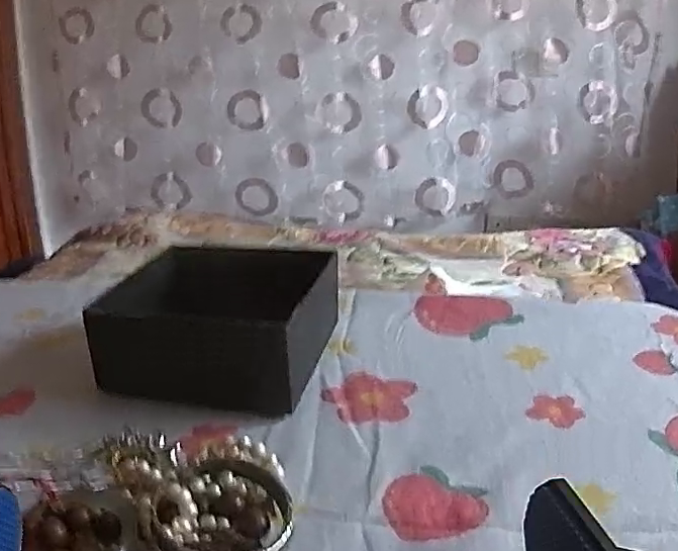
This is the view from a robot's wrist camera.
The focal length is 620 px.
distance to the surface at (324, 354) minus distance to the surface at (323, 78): -5.6 feet
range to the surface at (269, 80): 7.0 feet
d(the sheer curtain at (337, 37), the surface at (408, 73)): 0.9 feet
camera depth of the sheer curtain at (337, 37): 6.8 feet
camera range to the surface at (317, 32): 6.8 feet
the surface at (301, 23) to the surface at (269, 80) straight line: 0.8 feet
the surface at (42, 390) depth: 1.2 feet
